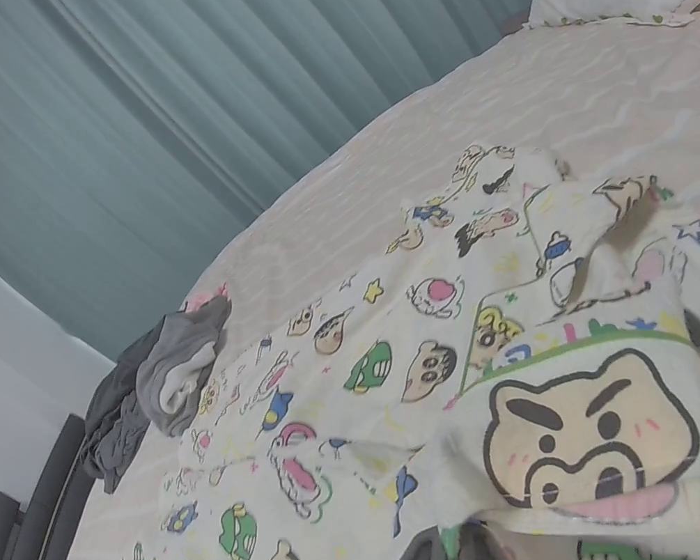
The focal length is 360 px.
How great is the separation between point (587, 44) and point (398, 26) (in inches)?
40.89

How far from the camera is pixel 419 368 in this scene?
23.8 cm

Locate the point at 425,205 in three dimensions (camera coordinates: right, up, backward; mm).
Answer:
(81, 84, -397)

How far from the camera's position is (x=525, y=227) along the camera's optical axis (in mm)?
259

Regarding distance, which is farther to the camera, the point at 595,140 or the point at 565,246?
the point at 595,140

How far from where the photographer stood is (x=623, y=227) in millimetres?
182

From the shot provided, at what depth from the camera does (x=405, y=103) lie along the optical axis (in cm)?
115.2

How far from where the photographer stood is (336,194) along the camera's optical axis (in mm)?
813

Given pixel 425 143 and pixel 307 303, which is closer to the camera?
pixel 307 303

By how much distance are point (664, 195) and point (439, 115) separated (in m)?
0.64

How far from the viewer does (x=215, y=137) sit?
5.282 feet

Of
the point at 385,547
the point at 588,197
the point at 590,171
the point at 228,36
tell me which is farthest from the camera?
the point at 228,36

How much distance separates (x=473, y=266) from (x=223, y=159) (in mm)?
1646

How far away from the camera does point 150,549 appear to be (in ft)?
0.91

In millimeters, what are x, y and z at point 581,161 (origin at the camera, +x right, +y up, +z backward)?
(198, 113, -275)

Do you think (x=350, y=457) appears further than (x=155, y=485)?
No

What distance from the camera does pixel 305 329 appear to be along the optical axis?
39.2 centimetres

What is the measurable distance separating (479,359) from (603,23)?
82.3 cm

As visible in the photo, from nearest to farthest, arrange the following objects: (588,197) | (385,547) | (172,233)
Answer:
1. (385,547)
2. (588,197)
3. (172,233)

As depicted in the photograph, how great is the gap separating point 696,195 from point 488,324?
0.17 meters

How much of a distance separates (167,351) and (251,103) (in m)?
1.28

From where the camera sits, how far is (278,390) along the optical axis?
332mm

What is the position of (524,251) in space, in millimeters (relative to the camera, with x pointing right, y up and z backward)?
(126, 24, -246)
